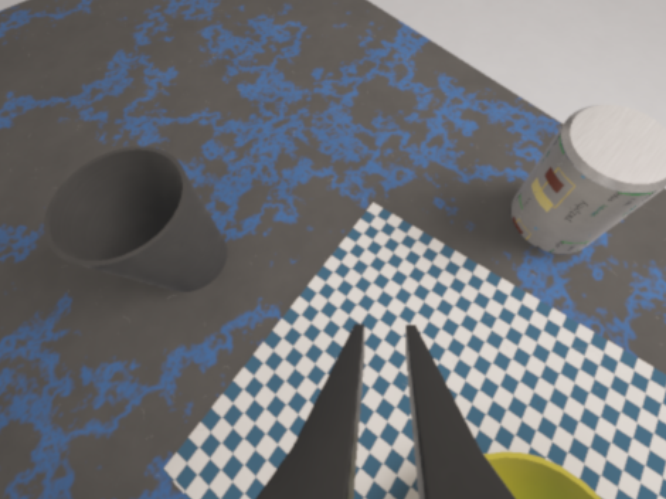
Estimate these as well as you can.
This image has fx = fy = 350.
Input: What's the remaining forward stroke to the can at (594,177)? I need it in mm.
Output: about 112 mm
Input: What's the remaining forward stroke to the spot at pixel (169,486)? I need it in mm.
Output: about 62 mm
Input: What's the remaining forward stroke to the spot at pixel (615,309)? I need it in mm.
Output: about 150 mm
